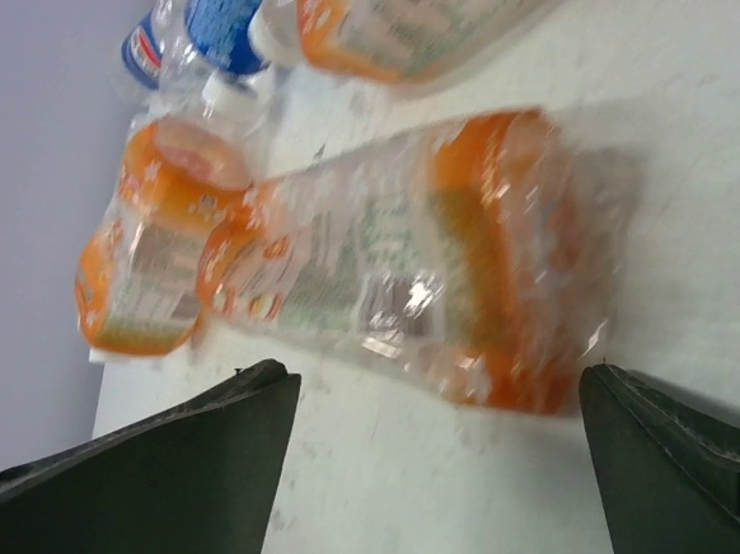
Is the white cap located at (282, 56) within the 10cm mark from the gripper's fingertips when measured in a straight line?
No.
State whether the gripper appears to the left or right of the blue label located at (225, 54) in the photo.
Right.
